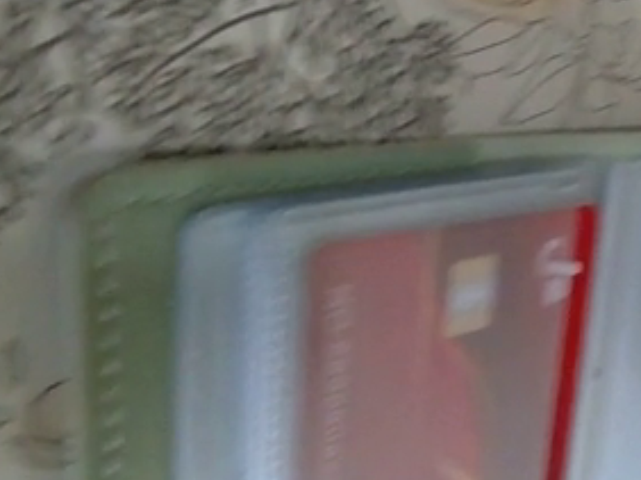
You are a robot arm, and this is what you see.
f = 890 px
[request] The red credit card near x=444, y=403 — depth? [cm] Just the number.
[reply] 12.3
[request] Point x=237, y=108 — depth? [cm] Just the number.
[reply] 10.7
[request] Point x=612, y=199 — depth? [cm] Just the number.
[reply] 13.7
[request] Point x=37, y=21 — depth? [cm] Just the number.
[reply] 9.3
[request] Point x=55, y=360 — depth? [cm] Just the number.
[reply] 10.3
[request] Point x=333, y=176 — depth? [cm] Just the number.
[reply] 11.5
